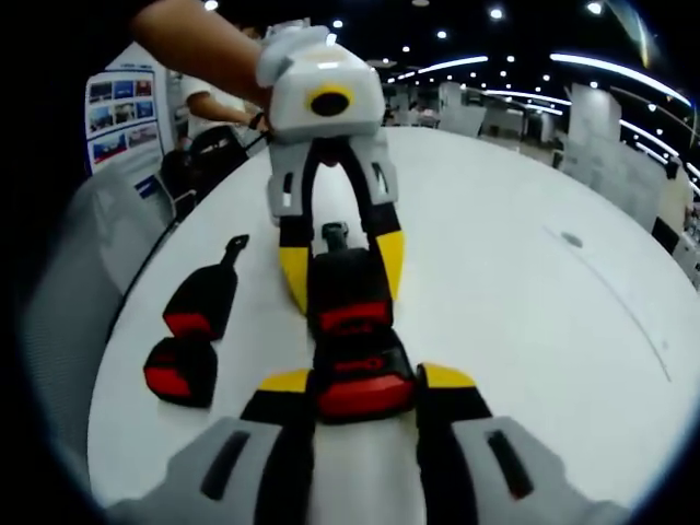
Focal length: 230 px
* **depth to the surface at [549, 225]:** 254 millimeters
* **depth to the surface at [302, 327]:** 156 millimeters
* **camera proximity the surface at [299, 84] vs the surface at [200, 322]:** the surface at [299, 84]
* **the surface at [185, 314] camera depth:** 126 millimeters
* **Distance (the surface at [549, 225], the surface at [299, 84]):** 357 millimeters
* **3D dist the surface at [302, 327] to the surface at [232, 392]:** 68 millimeters
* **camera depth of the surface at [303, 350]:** 141 millimeters
